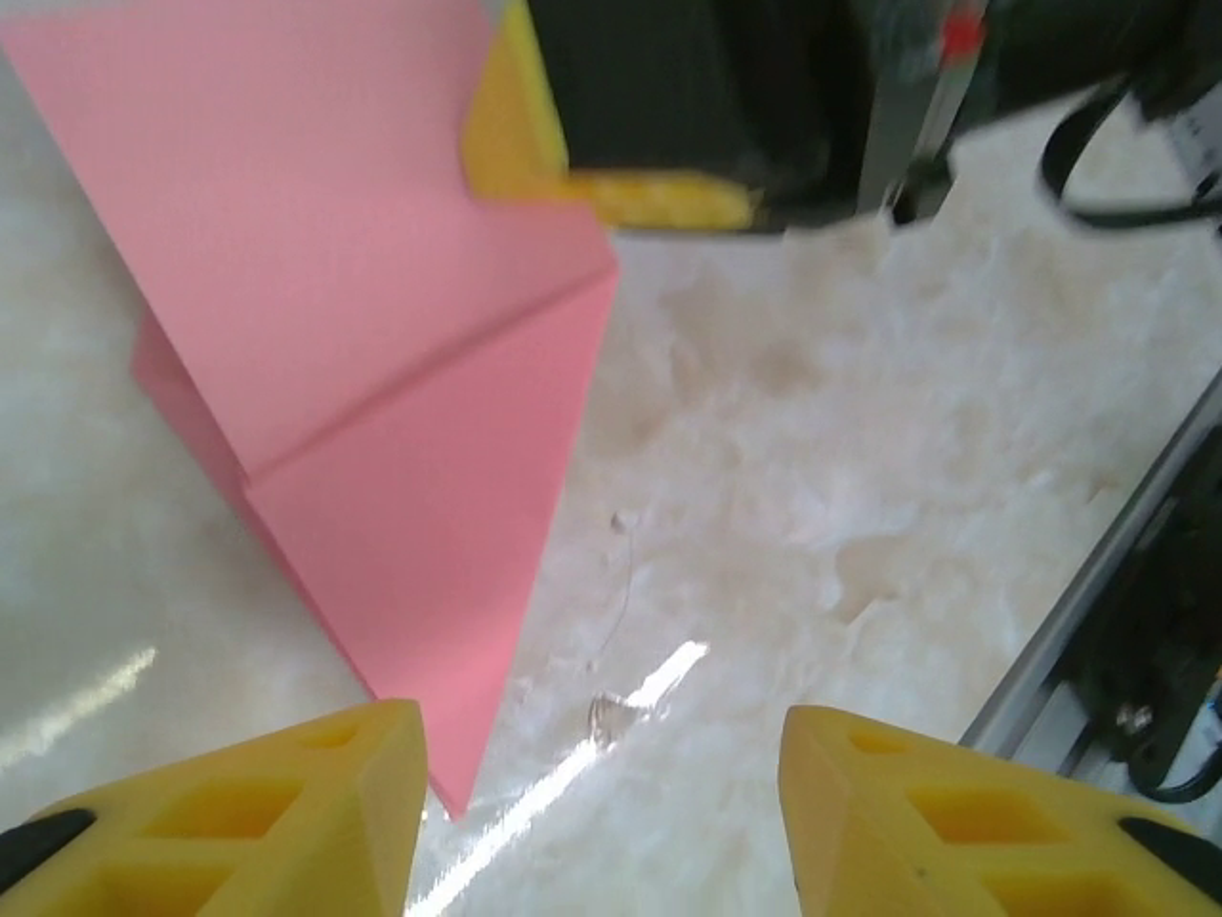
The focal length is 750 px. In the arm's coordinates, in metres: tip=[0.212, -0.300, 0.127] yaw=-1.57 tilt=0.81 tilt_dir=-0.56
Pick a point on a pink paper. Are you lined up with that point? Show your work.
Pink paper: pixel (367, 352)
Where the gripper would land if lowered straight down: (385, 679)
Gap right in the image ~ -0.019 m
Gap up in the image ~ 0.069 m
Image right, in the arm's axes = (cos(yaw), sin(yaw)) = (cos(-1.57), sin(-1.57)) = (0.001, -1.000)
Image up, in the arm's axes = (-sin(yaw), cos(yaw)) = (1.000, 0.001)
Move = gap right * image right + gap up * image up = -0.019 * (0.001, -1.000) + 0.069 * (1.000, 0.001) = (0.069, 0.019) m
Goal = tip + move = (0.212, -0.300) + (0.069, 0.019) = (0.281, -0.281) m
Distance to move = sqrt(0.069**2 + 0.019**2) = 0.072 m
Lined up (within 0.02 m)? 0.072 >= 0.02, so no
